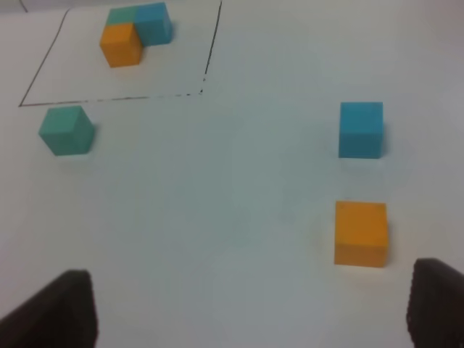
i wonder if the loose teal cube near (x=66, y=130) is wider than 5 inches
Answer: No
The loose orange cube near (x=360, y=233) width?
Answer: Approximately 1.6 inches
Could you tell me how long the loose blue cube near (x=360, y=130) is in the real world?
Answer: Approximately 2.1 inches
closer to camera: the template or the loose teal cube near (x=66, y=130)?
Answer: The loose teal cube
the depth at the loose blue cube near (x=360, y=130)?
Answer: Approximately 16.4 inches
